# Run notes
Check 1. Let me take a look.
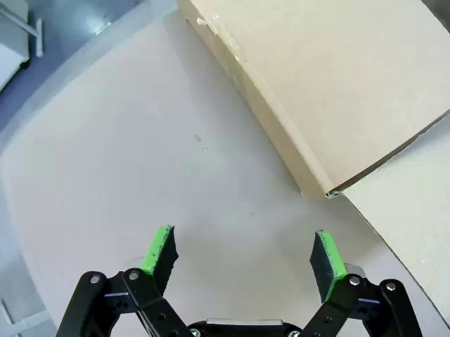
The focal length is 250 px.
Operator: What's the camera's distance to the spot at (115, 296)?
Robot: From where the picture was taken, the spot at (115, 296) is about 88 millimeters away.
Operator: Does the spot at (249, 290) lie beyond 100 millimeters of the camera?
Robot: Yes
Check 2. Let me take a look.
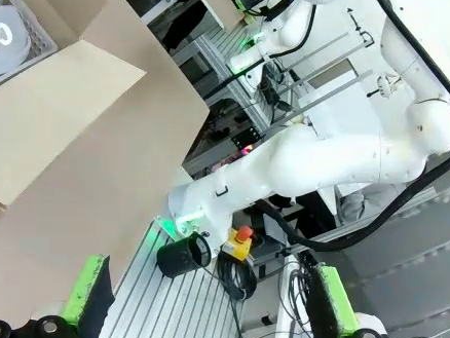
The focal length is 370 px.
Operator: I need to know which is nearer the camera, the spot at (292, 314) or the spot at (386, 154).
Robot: Between the spot at (292, 314) and the spot at (386, 154), the lens is nearest to the spot at (386, 154).
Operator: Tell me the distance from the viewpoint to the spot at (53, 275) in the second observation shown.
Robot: The depth of the spot at (53, 275) in the second observation shown is 490 millimeters.
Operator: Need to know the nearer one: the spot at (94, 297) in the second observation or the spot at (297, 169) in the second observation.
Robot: Checking the spot at (94, 297) in the second observation against the spot at (297, 169) in the second observation, the one with less depth is the spot at (94, 297) in the second observation.
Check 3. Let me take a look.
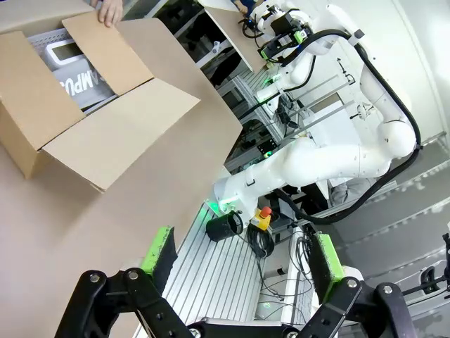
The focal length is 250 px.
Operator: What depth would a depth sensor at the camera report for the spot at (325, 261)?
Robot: In this image, the depth of the spot at (325, 261) is roughly 118 millimeters.
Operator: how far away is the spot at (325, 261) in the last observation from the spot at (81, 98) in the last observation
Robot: The straight-line distance between the spot at (81, 98) in the last observation and the spot at (325, 261) in the last observation is 531 millimeters.
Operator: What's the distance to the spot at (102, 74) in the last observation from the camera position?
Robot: The camera sees the spot at (102, 74) in the last observation at a depth of 513 millimeters.
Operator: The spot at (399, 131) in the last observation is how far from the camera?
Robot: The depth of the spot at (399, 131) in the last observation is 491 millimeters.
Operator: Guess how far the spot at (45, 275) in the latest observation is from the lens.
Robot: Looking through the camera, the spot at (45, 275) in the latest observation is about 322 millimeters away.
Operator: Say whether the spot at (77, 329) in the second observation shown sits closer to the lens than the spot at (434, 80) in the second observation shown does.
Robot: Yes
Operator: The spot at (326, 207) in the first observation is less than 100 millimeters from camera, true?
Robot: No
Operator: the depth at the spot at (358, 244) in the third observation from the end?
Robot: The spot at (358, 244) in the third observation from the end has a depth from the camera of 221 millimeters.
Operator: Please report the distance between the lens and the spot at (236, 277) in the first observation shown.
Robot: The spot at (236, 277) in the first observation shown lies at roughly 222 millimeters from the camera.
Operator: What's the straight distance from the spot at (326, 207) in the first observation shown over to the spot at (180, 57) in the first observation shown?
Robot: The estimated distance from the spot at (180, 57) in the first observation shown to the spot at (326, 207) in the first observation shown is 218 millimeters.
